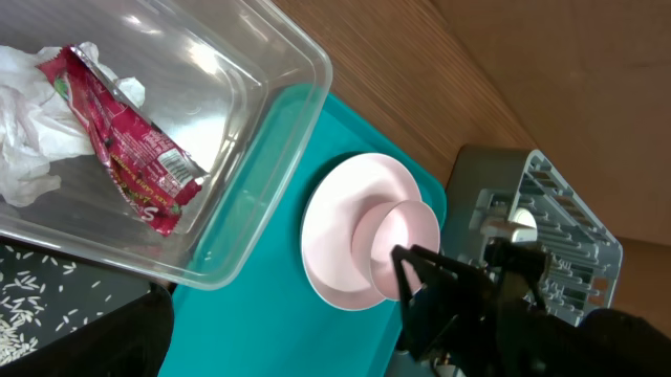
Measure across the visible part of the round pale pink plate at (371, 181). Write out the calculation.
True span ≈ 18.1 cm
Edge pixels: (327, 301), (382, 154)
Span in pixels = √((382 − 327)² + (301 − 154)²) = 157 px
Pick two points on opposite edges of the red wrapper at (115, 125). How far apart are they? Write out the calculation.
True span ≈ 13.1 cm
Edge pixels: (59, 53), (181, 208)
Span in pixels = √((181 − 59)² + (208 − 53)²) = 197 px
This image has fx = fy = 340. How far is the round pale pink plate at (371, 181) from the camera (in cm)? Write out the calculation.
Distance from the camera = focal length × true span ÷ span in pixels = 340 × 18.1 ÷ 157 = 39.2 cm
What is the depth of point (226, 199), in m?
0.308
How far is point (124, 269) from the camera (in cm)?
27.6
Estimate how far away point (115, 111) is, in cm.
22.6
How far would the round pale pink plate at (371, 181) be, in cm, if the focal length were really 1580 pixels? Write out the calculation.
Distance from the camera = focal length × true span ÷ span in pixels = 1580 × 18.1 ÷ 157 = 182.2 cm
